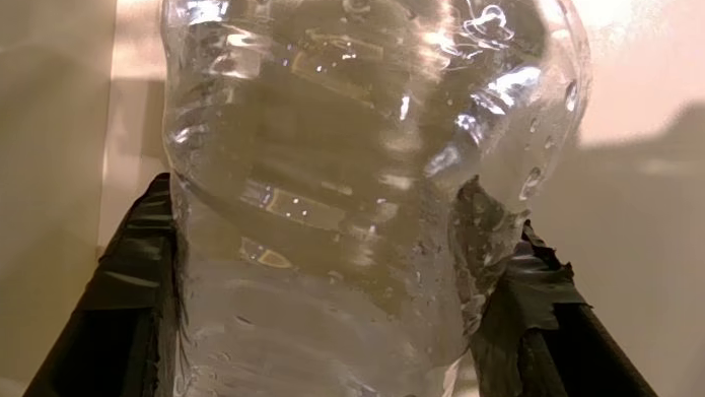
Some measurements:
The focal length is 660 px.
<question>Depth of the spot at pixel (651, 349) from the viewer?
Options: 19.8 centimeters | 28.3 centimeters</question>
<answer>19.8 centimeters</answer>
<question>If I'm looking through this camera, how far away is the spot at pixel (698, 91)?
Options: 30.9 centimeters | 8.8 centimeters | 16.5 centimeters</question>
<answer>16.5 centimeters</answer>
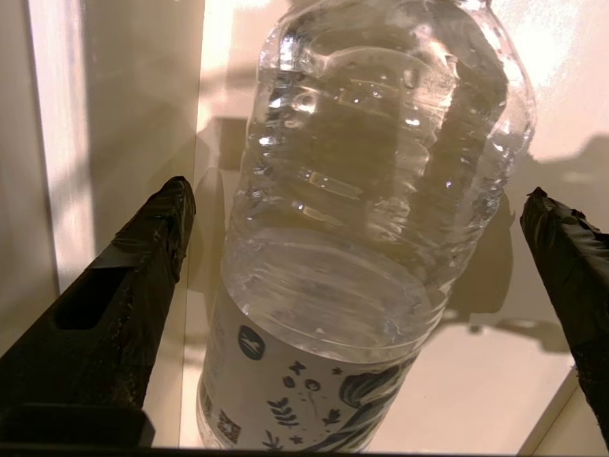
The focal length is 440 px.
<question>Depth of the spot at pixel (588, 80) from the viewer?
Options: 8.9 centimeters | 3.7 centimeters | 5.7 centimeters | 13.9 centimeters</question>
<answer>13.9 centimeters</answer>
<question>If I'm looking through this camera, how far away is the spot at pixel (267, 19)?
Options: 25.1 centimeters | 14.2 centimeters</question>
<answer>14.2 centimeters</answer>
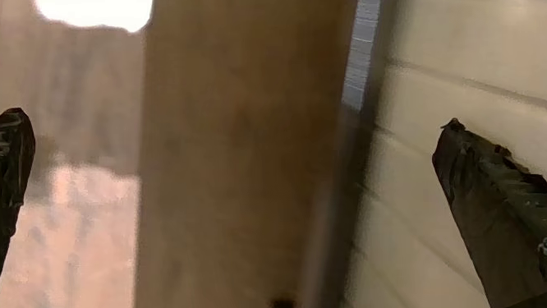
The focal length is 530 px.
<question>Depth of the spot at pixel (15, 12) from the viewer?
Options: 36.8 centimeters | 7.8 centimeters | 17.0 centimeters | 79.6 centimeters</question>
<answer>36.8 centimeters</answer>
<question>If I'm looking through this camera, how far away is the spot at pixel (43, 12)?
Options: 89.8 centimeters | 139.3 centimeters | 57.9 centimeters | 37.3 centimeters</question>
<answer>37.3 centimeters</answer>
